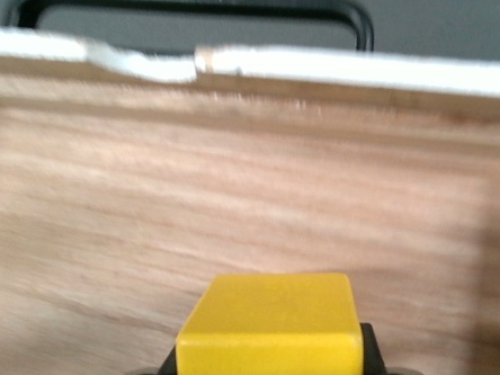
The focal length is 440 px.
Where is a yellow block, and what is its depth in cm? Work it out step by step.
Pixel: (270, 344)
Endpoints: (176, 369), (364, 369)
Span in the image = 364 − 176 = 188 px
True span ≈ 5.1 cm
Distance = focal length × true span ÷ span in the image = 440 × 5.1 ÷ 188 = 11.9 cm
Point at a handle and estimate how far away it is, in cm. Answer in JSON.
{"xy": [184, 7], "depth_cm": 19.2}
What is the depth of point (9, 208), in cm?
22.9
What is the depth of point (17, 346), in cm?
22.7
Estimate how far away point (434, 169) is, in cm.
20.1
